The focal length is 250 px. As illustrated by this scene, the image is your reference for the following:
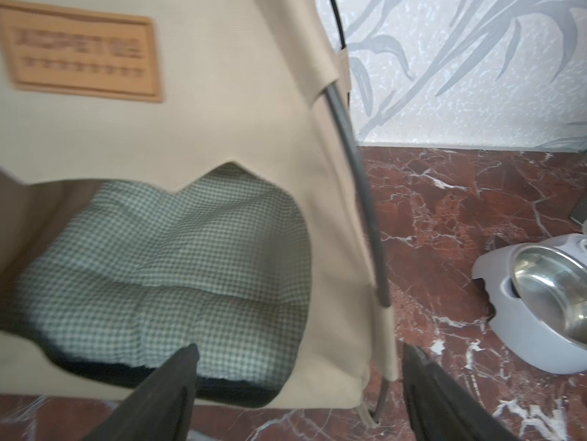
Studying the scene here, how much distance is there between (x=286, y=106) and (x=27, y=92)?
115mm

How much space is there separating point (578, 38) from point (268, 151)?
2.197 feet

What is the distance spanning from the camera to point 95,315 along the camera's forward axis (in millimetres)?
252

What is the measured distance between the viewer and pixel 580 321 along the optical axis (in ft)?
1.018

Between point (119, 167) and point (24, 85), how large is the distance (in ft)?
0.150

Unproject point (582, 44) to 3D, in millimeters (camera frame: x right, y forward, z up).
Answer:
(532, 443, 304)

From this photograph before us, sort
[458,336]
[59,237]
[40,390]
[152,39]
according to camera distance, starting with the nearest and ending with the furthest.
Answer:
1. [152,39]
2. [40,390]
3. [59,237]
4. [458,336]

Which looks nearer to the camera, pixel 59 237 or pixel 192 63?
pixel 192 63

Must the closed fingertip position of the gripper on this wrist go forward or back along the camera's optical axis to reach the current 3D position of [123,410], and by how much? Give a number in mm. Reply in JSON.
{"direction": "back", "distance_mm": 30}

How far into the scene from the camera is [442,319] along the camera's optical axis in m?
0.330

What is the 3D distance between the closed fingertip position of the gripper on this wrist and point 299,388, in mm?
130

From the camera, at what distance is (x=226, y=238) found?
1.091 ft

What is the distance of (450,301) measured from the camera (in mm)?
347

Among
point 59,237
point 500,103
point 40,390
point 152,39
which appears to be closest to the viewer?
point 152,39

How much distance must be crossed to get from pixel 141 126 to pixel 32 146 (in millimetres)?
52

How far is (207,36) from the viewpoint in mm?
106

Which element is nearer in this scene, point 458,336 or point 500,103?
point 458,336

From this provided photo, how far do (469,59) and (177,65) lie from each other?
0.549 metres

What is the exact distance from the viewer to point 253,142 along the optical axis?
0.124 m

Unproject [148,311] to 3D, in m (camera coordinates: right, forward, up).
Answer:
(-0.149, 0.258, -0.088)

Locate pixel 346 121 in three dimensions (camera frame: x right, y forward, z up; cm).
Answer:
(2.1, 9.7, 3.7)

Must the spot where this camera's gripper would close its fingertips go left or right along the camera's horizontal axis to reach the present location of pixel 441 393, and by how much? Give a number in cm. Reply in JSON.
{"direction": "right", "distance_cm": 4.0}

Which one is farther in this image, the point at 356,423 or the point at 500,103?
the point at 500,103

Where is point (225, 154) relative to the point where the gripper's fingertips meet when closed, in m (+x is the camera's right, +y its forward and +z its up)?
(-0.036, 0.030, 0.081)

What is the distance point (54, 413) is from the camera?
245 millimetres

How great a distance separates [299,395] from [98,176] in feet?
0.669

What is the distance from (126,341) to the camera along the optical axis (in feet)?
0.807
